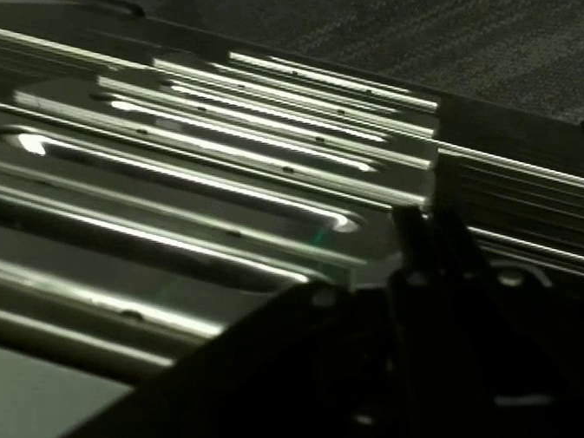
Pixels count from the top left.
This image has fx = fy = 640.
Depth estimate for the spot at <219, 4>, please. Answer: 106.0 centimeters
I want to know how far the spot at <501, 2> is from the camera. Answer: 94.0 centimeters
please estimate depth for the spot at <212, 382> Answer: 9.7 centimeters
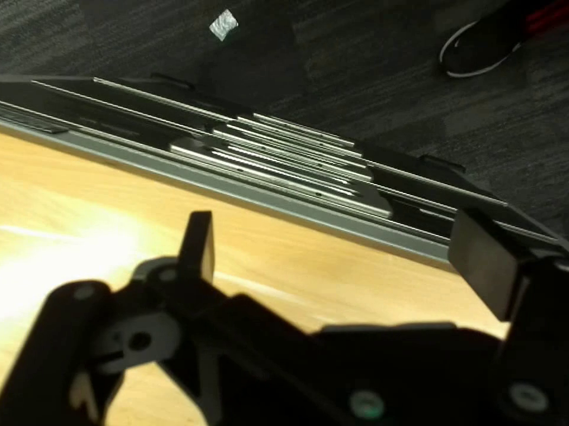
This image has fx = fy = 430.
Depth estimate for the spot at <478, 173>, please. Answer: 122.2 centimeters
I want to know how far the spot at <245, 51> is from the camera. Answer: 120.6 centimeters
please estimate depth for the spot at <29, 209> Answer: 37.7 centimeters
